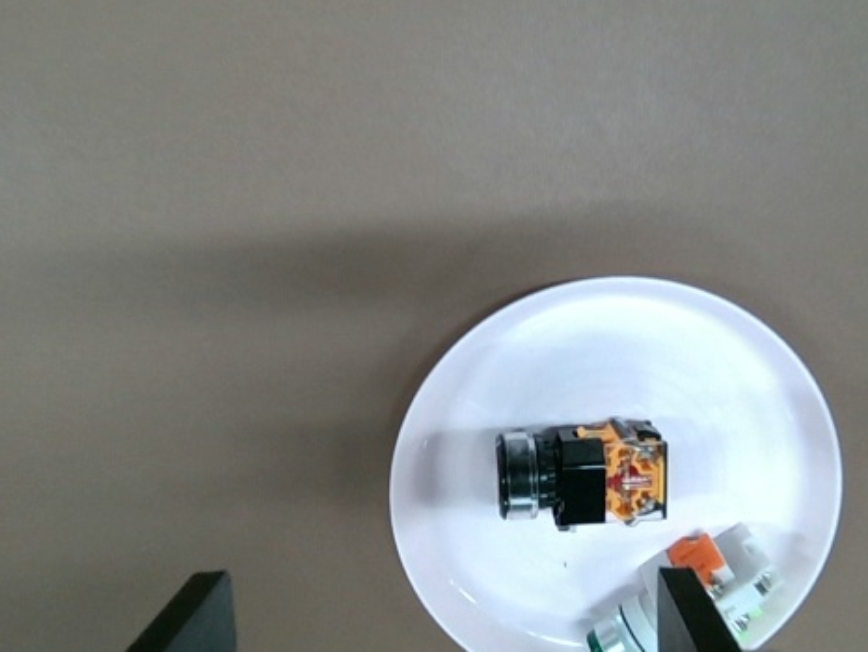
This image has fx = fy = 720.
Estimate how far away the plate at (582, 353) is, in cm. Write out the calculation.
Real span ≈ 18.7 cm
Edges: (412, 581), (817, 387)
Span in pixels = √((817 - 412)² + (581 - 387)²) = 449 px
Distance from the camera = focal length × real span / span in pixels = 720 × 18.7 / 449 = 30.0 cm
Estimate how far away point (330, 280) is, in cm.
29.8
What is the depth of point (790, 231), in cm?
29.4
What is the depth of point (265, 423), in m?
0.309
